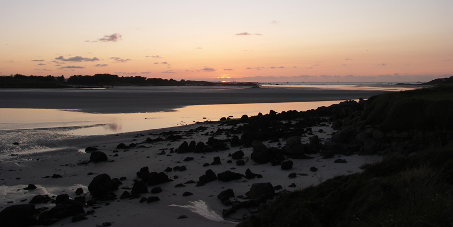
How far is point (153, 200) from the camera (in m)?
6.52
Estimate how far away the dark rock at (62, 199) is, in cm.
661.7
